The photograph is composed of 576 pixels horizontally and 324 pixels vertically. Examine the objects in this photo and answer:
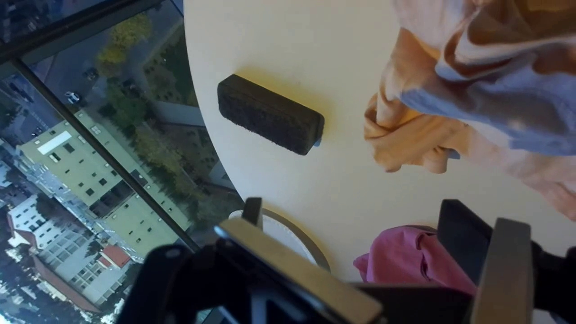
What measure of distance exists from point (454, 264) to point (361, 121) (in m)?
0.197

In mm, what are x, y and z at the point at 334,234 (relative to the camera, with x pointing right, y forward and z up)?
(70, 518, -111)

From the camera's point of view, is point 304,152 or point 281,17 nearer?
point 281,17

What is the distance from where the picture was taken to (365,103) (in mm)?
317

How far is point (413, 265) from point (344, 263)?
17.3 cm

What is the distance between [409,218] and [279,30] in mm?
256

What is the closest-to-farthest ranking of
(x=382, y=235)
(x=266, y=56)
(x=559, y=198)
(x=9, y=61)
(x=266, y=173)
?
(x=559, y=198) < (x=266, y=56) < (x=382, y=235) < (x=266, y=173) < (x=9, y=61)

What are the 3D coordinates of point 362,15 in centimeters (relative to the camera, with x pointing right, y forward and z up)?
(5.8, 26.4, 11.9)

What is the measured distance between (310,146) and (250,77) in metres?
0.109

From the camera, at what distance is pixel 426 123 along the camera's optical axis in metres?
0.246

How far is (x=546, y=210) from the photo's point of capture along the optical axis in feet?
0.930

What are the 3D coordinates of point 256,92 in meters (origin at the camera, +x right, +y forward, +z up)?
(-0.038, 0.377, 0.082)

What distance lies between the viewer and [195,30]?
38.9cm

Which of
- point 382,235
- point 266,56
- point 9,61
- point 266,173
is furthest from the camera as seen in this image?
point 9,61

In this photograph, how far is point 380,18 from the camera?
256 millimetres

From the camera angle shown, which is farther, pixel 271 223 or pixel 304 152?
pixel 271 223

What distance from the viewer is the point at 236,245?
0.348 ft

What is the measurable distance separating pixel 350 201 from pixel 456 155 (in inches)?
6.51

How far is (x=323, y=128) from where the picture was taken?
1.216 ft

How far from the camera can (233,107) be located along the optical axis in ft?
1.306

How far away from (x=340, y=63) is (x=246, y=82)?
127mm

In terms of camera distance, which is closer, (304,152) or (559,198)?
(559,198)

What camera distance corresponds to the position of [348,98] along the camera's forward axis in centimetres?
32.4
